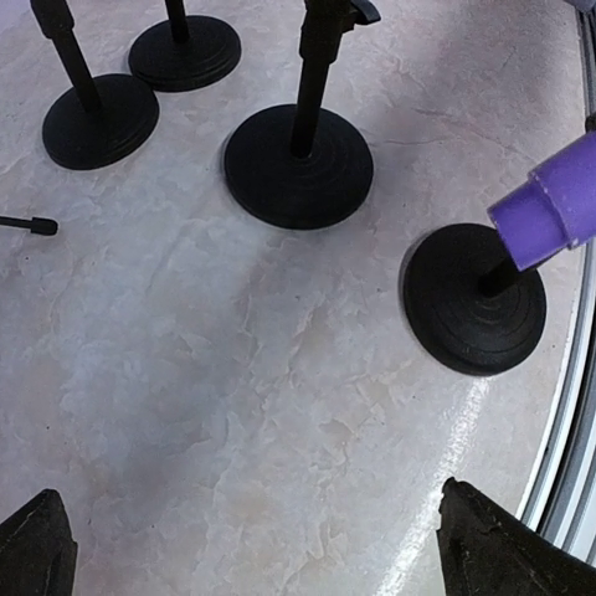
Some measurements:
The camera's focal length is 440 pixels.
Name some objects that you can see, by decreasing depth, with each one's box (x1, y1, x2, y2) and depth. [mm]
black round-base stand: [129, 0, 242, 92], 367 mm
black round-base stand: [31, 0, 159, 170], 341 mm
black round-base stand: [224, 106, 374, 230], 306 mm
black round-base stand: [402, 224, 546, 376], 271 mm

